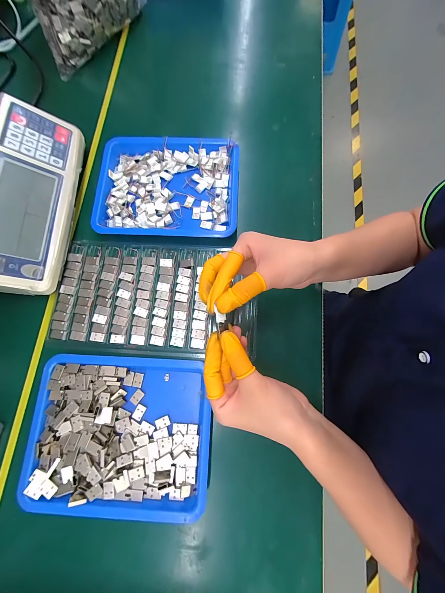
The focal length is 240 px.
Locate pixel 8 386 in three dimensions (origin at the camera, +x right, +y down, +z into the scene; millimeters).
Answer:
(-345, 145, 383)

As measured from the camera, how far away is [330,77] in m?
1.49

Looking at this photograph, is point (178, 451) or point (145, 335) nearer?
point (178, 451)

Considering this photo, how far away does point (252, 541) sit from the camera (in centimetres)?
27.8

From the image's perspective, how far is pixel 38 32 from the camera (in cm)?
43.4

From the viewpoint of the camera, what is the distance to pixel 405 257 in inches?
12.17

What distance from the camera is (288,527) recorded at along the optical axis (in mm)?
284

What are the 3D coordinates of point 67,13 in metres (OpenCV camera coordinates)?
(-0.261, -0.476, 0.404)

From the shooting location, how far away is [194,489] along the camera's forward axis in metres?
0.28

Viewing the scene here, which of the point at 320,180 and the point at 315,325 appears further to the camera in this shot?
the point at 320,180

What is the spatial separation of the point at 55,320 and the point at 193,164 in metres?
0.32

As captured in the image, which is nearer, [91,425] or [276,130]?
[91,425]

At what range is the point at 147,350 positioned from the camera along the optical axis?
1.085ft

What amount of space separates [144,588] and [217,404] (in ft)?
0.87

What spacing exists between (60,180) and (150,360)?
0.30 m

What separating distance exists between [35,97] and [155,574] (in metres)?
0.85

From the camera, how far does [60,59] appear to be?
44.4cm

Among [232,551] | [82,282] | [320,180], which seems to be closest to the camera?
[232,551]

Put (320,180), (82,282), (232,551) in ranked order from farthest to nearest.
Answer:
1. (320,180)
2. (82,282)
3. (232,551)

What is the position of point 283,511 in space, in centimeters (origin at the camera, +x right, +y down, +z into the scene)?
(7.4, 26.3, 29.0)

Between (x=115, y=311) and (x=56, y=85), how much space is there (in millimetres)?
494

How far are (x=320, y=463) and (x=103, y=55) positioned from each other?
30.20 inches

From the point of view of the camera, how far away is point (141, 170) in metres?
0.39
